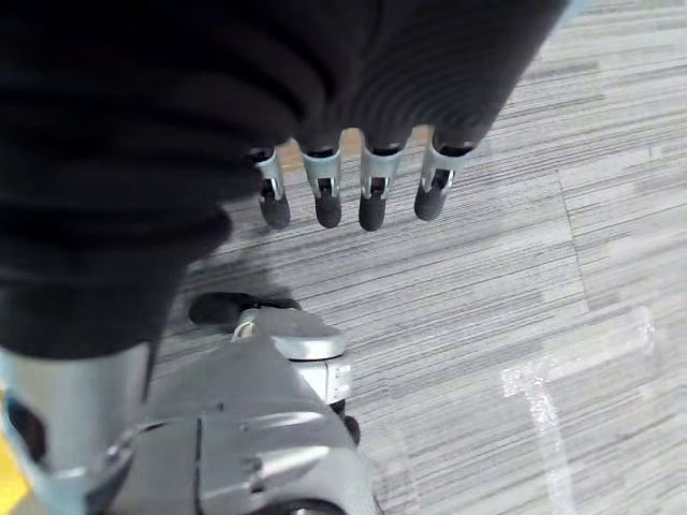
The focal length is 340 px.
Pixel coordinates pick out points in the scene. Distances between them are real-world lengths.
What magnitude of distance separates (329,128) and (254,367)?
0.677 feet

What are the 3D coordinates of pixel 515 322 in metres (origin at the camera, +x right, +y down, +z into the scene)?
(0.352, 0.089, 0.638)

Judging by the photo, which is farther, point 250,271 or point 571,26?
point 571,26

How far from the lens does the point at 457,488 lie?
0.622 metres

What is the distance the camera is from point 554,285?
650mm

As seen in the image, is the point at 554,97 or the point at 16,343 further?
the point at 554,97

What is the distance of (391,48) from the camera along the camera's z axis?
0.066 metres

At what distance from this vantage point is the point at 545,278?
2.123 feet

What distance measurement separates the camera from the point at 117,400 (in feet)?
0.305

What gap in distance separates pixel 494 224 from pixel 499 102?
60.0cm

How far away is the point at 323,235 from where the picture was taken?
567mm

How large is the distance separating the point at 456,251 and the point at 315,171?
51.5cm

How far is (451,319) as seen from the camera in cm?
61.7

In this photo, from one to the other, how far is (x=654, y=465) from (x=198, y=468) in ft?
3.138

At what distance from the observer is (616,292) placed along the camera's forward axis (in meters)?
0.672

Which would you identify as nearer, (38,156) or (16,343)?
(38,156)

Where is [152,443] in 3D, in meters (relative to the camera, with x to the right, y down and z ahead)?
(-0.093, 0.090, 0.182)

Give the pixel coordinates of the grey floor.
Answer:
(505, 259)
